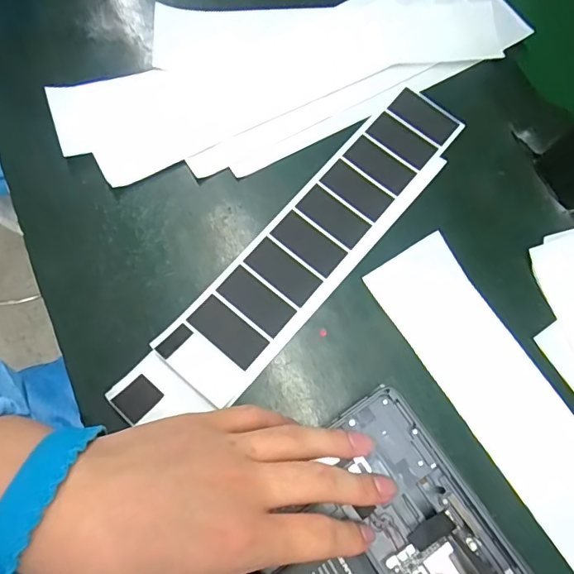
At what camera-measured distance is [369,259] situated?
1.058 feet

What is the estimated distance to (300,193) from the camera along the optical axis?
33.6cm

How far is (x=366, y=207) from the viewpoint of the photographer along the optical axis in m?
0.334

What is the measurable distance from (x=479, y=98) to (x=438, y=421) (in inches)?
9.55

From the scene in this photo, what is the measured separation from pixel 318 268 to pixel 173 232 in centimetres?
10.1

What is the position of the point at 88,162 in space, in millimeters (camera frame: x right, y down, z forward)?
(-138, -86, 333)

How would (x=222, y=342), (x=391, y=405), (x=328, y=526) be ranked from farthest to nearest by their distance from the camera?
(x=222, y=342)
(x=391, y=405)
(x=328, y=526)

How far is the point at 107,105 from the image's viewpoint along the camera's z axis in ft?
1.213

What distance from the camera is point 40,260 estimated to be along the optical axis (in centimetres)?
32.1

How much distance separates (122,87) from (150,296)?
0.169m

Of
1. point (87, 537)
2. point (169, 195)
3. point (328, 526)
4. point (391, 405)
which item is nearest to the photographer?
point (87, 537)

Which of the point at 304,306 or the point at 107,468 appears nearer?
the point at 107,468

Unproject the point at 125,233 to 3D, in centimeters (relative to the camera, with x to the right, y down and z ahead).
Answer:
(-10.9, -3.6, 32.5)

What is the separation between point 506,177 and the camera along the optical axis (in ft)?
1.139

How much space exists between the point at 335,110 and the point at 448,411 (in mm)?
226

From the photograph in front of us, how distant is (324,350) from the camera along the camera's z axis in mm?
305

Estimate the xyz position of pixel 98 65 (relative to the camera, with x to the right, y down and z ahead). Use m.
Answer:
(-0.140, -0.164, 0.358)

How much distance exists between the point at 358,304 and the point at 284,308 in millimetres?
49

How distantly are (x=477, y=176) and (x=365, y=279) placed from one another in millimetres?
117

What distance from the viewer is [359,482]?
0.238 m

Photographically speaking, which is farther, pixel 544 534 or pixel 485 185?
pixel 485 185

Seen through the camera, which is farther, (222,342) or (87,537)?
(222,342)

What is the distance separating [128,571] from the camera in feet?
0.627
